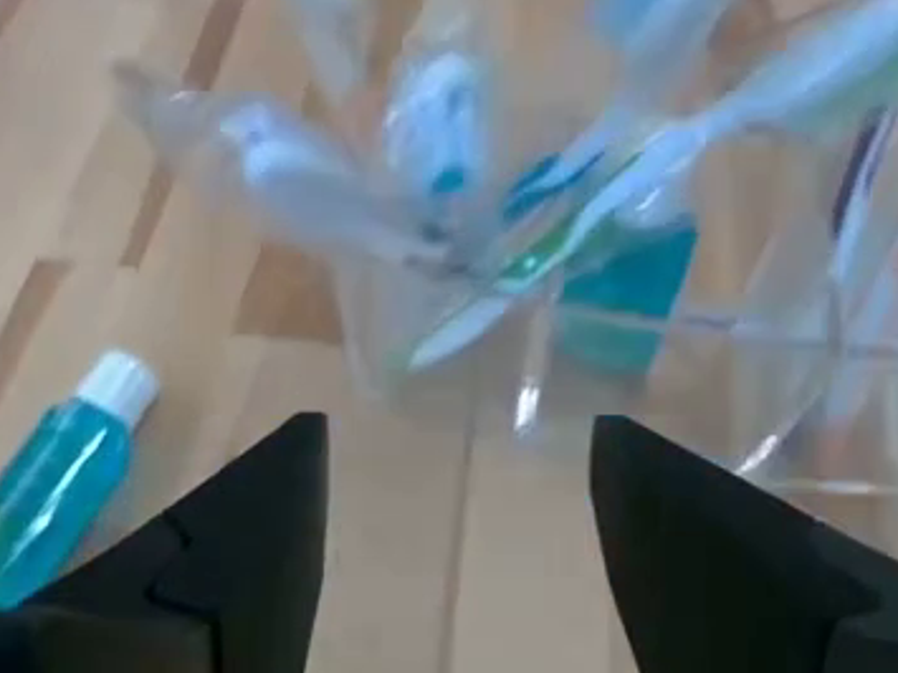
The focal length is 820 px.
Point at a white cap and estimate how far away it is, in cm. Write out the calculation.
Pixel: (120, 380)
Endpoints: (94, 369), (147, 404)
Size in the image = sqrt((147 - 94)^2 + (404 - 369)^2) = 64 px
True size ≈ 2.0 cm
Depth = focal length * true size / size in the image = 820 * 2.0 / 64 = 25.6 cm
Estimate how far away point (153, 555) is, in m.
0.07
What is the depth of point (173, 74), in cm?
37.8
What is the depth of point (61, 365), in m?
0.29
